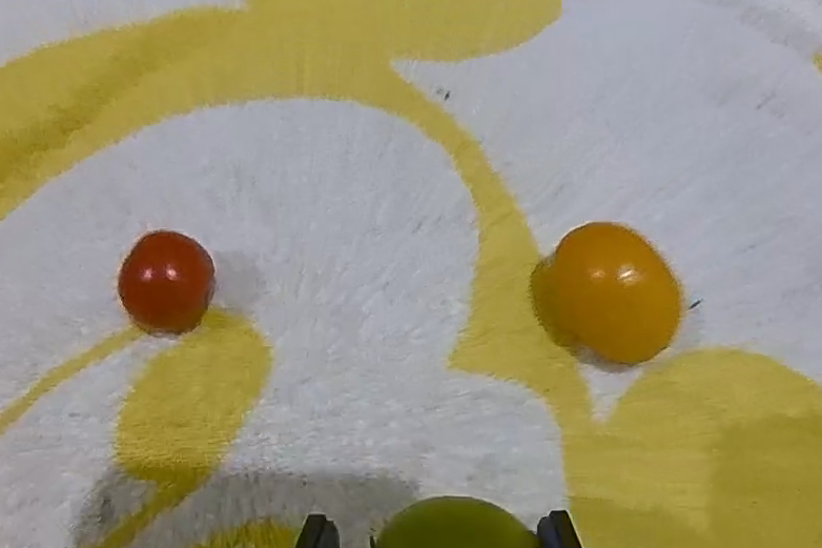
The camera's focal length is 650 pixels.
### Which half of the photo would you search to find the small red tomato located at (166, 282), right or left?
A) left B) right
A) left

### If the orange-yellow tomato located at (610, 296) had to be moved to sit on the centre marker, should it go right or left?
A) left B) right
A) left

### Taking horizontal pixel position as a number rising toward the right, does the orange-yellow tomato located at (610, 296) score lower than the small red tomato located at (166, 282)?
A) yes B) no
B) no

